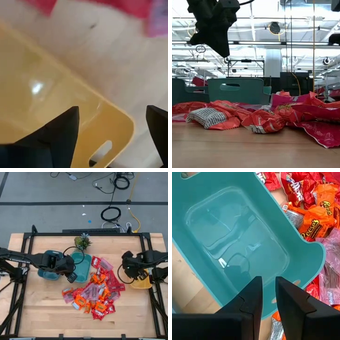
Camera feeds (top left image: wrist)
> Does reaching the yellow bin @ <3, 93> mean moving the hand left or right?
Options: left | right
left
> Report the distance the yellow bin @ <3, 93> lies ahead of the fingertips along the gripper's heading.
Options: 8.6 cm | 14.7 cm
8.6 cm
